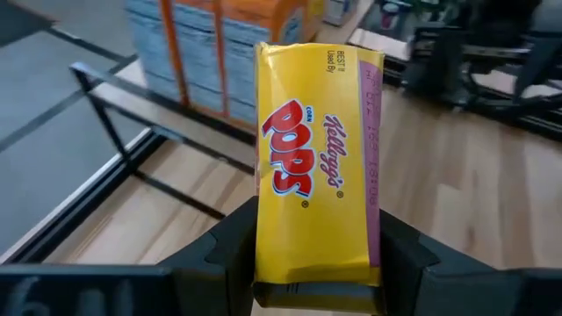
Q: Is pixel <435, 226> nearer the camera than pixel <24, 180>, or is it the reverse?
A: pixel <435, 226>
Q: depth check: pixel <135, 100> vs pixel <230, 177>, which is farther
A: pixel <230, 177>
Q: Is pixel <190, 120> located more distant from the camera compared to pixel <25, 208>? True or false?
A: false
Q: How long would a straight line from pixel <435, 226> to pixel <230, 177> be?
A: 0.295 meters
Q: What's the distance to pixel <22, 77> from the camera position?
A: 1.768 meters
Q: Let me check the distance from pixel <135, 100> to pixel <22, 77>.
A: 2.152 meters
